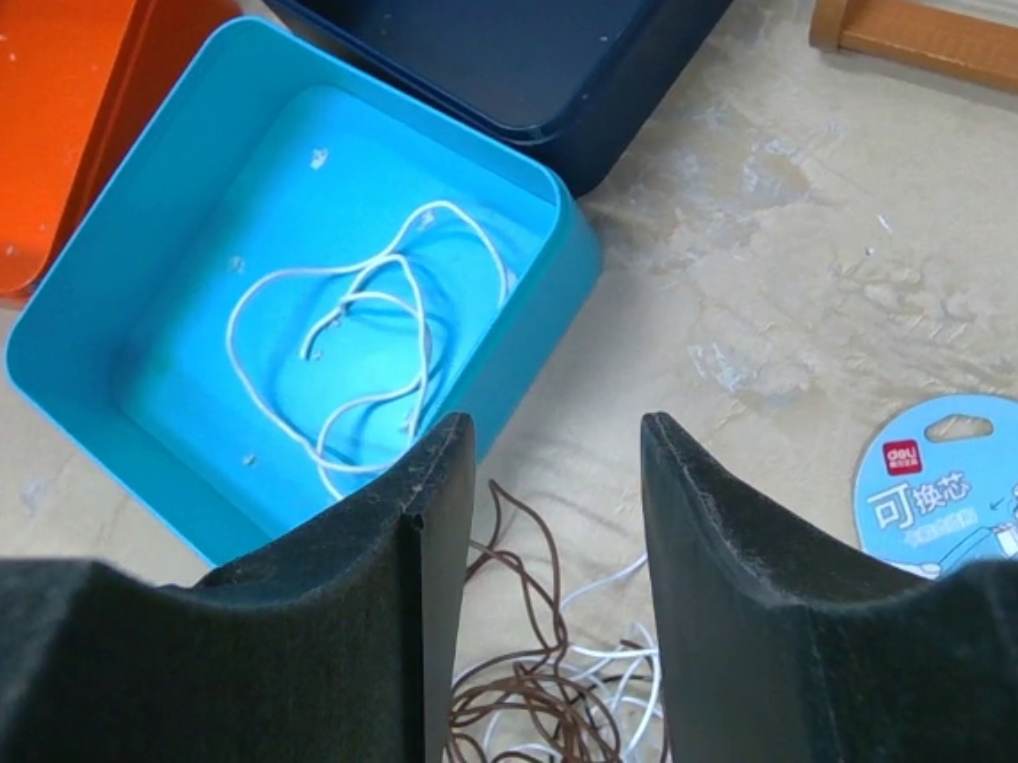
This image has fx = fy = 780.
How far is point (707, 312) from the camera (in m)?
0.30
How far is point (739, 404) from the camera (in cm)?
29.3
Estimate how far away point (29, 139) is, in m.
0.41
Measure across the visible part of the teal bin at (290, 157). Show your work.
Actual span ≈ 19.3 cm
Opposite edges: (109, 184), (492, 441)
Span in pixels = √((492 − 109)² + (441 − 184)²) = 461 px
